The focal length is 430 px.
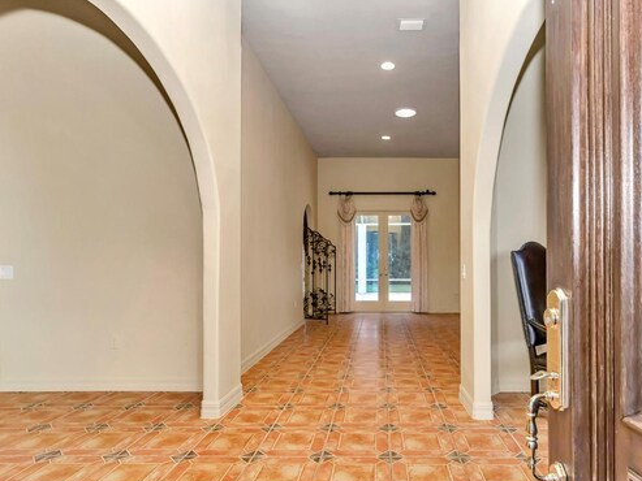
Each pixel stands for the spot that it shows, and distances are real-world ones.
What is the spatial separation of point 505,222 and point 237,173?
2300mm

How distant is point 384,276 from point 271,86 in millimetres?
5060

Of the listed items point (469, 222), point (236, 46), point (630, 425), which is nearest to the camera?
point (630, 425)

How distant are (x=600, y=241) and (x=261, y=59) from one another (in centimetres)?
489

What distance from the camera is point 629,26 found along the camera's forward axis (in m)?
0.60

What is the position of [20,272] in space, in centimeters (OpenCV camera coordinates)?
(-260, 28, 394)

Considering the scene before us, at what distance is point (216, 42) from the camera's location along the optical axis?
3324 millimetres

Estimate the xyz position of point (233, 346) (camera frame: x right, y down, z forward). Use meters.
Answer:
(-0.68, 0.85, 3.44)

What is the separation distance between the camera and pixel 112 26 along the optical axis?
3.84 meters

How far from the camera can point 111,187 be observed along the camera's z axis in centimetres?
392

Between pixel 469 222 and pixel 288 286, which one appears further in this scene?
pixel 288 286

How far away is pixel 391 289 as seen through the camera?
366 inches

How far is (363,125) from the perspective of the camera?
713 centimetres

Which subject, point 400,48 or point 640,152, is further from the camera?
point 400,48

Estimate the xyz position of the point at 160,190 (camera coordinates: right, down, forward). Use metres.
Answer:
(-1.39, -0.43, 3.87)

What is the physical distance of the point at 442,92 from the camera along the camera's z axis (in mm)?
5691

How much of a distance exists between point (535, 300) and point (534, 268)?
0.24 m

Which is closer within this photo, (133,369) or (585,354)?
(585,354)

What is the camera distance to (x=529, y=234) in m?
3.53

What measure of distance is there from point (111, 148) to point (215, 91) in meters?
1.26

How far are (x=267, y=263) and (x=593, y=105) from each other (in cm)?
488

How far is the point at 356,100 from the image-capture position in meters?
6.06

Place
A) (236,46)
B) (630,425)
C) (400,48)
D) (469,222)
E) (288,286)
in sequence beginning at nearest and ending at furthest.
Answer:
(630,425) < (469,222) < (236,46) < (400,48) < (288,286)
